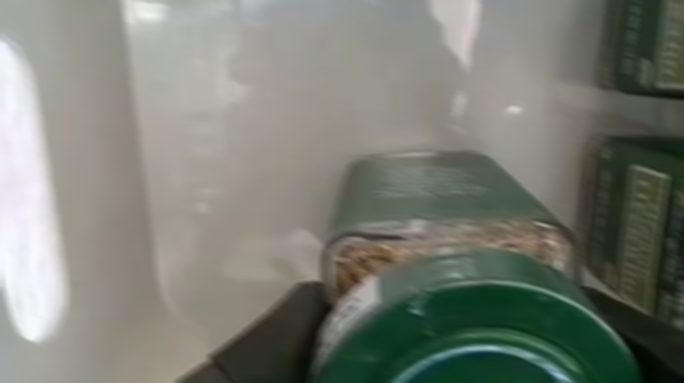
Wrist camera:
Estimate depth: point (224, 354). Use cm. 7.7 centimeters
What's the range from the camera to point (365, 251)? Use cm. 9.4 centimeters
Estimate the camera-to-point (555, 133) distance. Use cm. 17.4 centimeters
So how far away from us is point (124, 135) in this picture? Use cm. 17.4 centimeters
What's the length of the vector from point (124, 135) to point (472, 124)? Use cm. 10.0 centimeters
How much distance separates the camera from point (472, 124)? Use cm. 17.4 centimeters
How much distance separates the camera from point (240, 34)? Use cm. 16.9 centimeters
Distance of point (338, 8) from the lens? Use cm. 16.9 centimeters
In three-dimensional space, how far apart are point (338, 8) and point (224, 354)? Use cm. 11.7 centimeters
